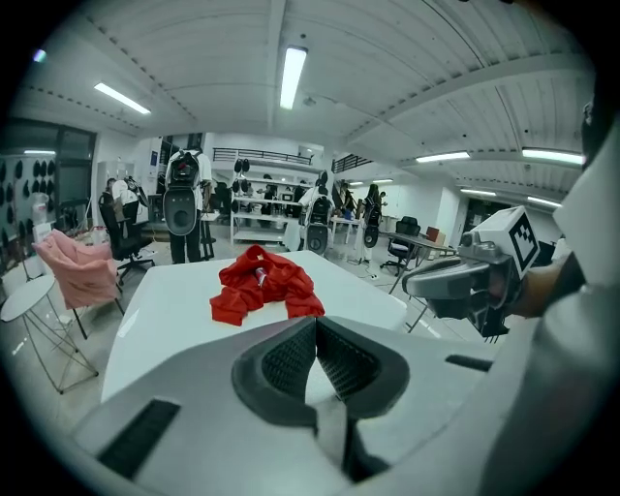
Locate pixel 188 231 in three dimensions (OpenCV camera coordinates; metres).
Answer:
(-1.146, -0.129, 1.108)

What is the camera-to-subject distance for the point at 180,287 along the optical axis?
36.7cm

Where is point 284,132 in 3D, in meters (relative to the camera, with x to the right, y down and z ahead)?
(-0.721, -2.847, 3.121)

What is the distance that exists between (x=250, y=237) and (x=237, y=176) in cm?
134.2

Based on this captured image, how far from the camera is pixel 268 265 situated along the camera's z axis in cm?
37.3

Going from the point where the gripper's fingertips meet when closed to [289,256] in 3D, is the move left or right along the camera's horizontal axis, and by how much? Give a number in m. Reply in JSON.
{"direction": "left", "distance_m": 0.134}

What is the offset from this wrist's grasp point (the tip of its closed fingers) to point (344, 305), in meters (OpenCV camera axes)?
(0.088, 0.132, 0.313)

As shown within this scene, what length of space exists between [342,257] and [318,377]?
10.087 feet

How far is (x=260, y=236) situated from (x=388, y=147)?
4051mm

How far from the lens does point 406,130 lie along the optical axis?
7.182ft

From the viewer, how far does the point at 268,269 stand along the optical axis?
1.203ft

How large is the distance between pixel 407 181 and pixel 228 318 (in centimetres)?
664.9

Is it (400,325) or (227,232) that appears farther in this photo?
(227,232)

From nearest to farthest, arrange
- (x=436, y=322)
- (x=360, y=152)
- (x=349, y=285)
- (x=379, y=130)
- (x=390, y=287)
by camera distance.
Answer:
(x=349, y=285) → (x=436, y=322) → (x=390, y=287) → (x=379, y=130) → (x=360, y=152)

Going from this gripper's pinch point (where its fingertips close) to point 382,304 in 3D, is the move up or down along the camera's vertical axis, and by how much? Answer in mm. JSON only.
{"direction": "down", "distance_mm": 146}

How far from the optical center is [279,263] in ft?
1.231

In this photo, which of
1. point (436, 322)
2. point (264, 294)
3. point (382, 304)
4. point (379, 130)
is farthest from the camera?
point (379, 130)

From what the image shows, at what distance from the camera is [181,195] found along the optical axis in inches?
40.98

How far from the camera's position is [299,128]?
3067 mm

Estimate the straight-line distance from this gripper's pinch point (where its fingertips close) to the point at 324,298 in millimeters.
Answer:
361

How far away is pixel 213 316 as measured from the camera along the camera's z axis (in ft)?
0.948

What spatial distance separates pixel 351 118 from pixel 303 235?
257.9 centimetres

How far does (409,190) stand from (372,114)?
3.942 m

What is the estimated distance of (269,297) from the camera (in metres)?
0.368

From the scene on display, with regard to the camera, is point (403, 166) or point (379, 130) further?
point (403, 166)

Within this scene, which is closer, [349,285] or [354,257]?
[349,285]

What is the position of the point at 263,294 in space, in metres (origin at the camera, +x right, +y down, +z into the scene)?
(-0.128, 0.129, 0.355)
